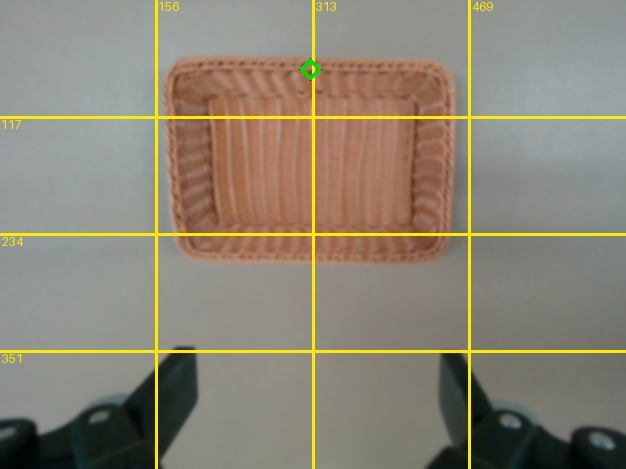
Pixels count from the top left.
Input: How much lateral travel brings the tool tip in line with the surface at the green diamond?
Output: My estimate is 31 millimetres left.
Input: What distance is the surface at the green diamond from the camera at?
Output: 481 millimetres, roughly.
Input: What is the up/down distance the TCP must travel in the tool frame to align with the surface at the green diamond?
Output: Roughly 206 millimetres up.
